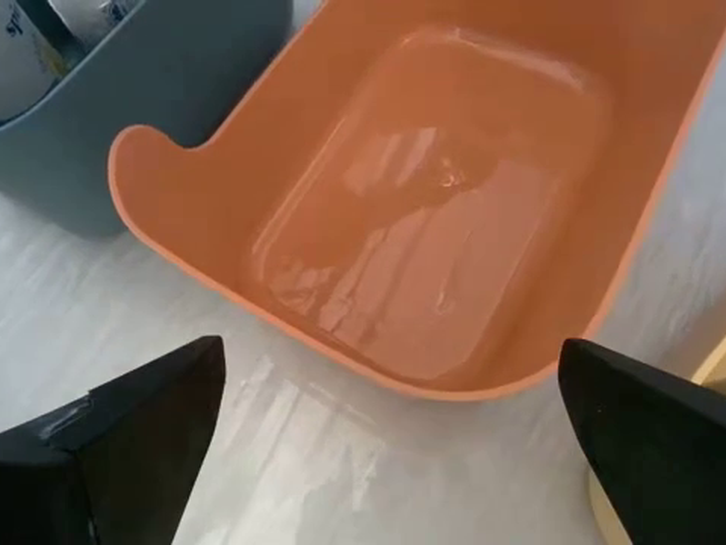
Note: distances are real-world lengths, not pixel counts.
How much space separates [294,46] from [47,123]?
0.411 ft

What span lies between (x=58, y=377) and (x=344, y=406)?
169mm

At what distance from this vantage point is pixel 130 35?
216 millimetres

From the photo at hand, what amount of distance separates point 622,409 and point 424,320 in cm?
18.1

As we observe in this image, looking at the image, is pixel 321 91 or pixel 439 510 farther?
pixel 321 91

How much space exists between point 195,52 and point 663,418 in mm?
270

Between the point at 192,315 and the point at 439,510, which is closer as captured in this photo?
the point at 439,510

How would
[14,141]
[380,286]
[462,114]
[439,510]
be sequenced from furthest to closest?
[462,114], [380,286], [439,510], [14,141]

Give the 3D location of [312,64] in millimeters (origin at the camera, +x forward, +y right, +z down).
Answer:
(273, -29, -116)

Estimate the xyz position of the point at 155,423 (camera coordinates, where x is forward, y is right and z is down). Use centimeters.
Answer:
(7.5, -3.3, 2.4)

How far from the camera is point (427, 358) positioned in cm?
25.8

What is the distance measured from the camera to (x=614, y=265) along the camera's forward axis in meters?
0.161

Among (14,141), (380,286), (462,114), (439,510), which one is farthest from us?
(462,114)

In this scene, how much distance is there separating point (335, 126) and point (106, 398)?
0.882 feet

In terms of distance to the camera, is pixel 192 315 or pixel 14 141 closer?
pixel 14 141

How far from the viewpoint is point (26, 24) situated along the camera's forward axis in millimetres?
257

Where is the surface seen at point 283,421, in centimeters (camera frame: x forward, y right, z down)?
(25.7, -4.2, 7.9)

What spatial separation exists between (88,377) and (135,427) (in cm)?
24.2

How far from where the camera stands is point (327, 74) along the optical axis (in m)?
0.289

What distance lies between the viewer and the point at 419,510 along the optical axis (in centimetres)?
23.7

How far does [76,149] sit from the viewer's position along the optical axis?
0.218 m

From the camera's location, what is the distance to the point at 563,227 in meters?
0.280

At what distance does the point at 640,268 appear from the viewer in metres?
0.279
